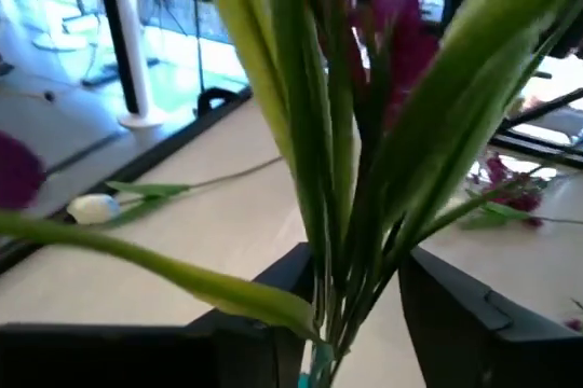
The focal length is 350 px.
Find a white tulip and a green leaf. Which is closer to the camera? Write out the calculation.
White tulip: at (94, 208), depth ≈ 38.9 cm
Green leaf: at (251, 300), depth ≈ 6.6 cm
Depths: 6.6 < 38.9
Closer to the camera: green leaf
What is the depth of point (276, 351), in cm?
6.7
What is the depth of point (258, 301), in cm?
6.6
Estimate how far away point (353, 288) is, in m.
0.100
